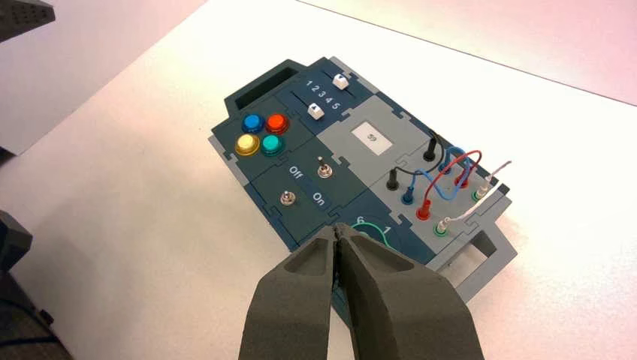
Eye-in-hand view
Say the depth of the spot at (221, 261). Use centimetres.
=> About 42.6 centimetres.
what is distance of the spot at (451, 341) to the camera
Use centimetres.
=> About 7.0 centimetres.
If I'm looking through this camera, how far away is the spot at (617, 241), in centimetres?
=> About 34.7 centimetres.
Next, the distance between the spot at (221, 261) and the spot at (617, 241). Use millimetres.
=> About 465 millimetres.
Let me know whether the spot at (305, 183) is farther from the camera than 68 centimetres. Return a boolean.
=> False
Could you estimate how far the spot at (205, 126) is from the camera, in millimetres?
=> About 556 millimetres.
